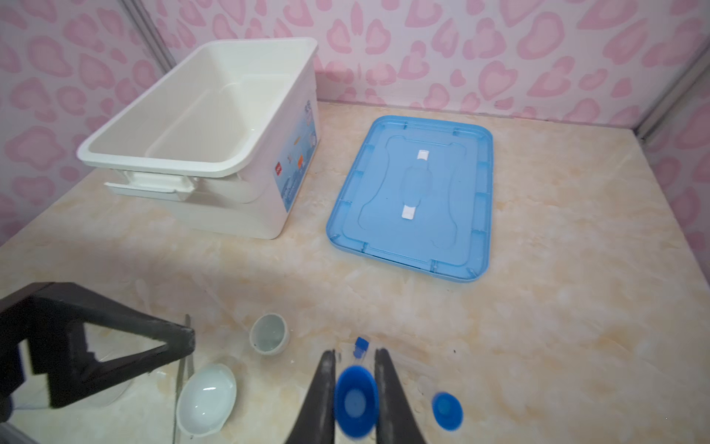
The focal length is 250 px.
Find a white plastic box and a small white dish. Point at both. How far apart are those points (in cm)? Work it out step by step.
White plastic box: pixel (210, 144), depth ≈ 49.3 cm
Small white dish: pixel (208, 395), depth ≈ 29.0 cm
Difference across the image ≈ 35.2 cm
Depth difference = 49.3 - 29.0 = 20.3 cm
Distance = √(difference across the image² + depth difference²) = √(35.2² + 20.3²) = 40.6 cm
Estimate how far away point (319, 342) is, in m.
0.320
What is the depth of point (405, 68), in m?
0.570
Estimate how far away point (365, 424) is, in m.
0.072
